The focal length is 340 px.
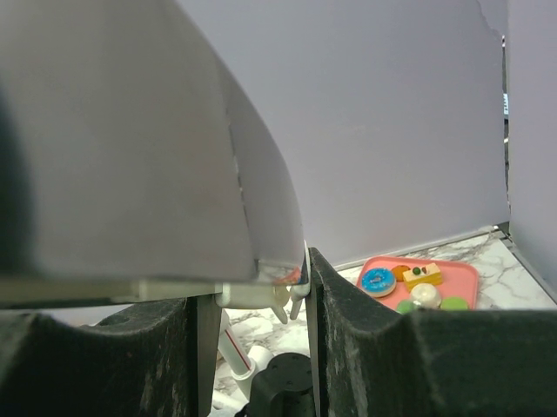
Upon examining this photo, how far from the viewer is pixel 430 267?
652 mm

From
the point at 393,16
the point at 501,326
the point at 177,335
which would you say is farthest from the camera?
the point at 393,16

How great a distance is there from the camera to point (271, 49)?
576mm

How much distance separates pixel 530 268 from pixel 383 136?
0.368m

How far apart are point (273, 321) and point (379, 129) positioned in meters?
0.443

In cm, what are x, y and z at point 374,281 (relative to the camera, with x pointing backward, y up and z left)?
(-68.3, -14.1, -18.7)

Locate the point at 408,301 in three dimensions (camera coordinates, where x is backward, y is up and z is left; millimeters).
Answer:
(-623, -165, -234)

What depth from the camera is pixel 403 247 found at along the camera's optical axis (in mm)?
774

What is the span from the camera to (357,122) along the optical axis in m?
0.634

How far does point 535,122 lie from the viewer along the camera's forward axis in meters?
0.539

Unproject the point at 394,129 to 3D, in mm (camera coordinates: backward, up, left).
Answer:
(-639, 153, -213)

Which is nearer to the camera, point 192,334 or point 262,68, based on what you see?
point 192,334

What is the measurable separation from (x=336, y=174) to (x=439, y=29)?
301 millimetres

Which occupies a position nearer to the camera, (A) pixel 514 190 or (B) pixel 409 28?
(B) pixel 409 28

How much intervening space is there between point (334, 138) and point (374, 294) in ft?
1.025

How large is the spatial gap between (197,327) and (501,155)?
2.421 feet

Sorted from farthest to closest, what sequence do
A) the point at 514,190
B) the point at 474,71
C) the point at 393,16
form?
the point at 514,190, the point at 474,71, the point at 393,16

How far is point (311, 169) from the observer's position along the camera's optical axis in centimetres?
68.5

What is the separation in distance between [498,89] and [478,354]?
71.0 cm

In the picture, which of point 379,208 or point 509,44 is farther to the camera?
point 379,208

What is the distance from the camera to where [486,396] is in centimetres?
3.3

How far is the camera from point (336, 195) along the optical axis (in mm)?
712

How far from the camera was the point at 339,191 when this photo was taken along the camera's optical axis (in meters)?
0.707
